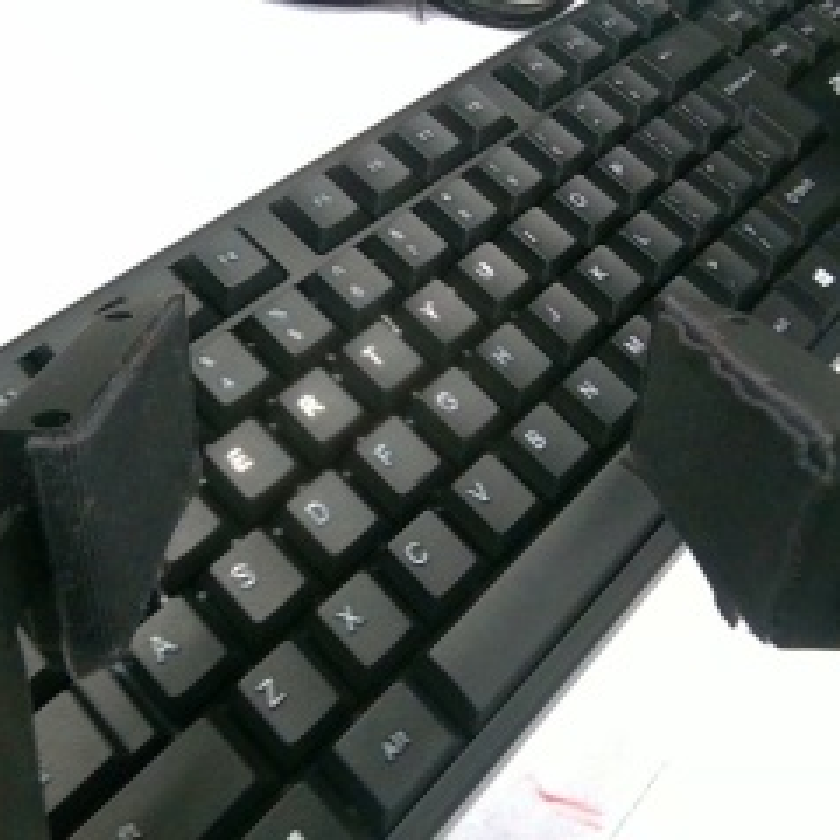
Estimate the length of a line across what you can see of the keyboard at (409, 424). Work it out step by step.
Real size ≈ 12.9 cm
Edges: (269, 190), (563, 679)
Apparent size = √((563 − 269)² + (679 − 190)²) = 571 px
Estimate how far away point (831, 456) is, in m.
0.076
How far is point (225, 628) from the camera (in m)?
0.139
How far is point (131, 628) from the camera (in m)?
0.091
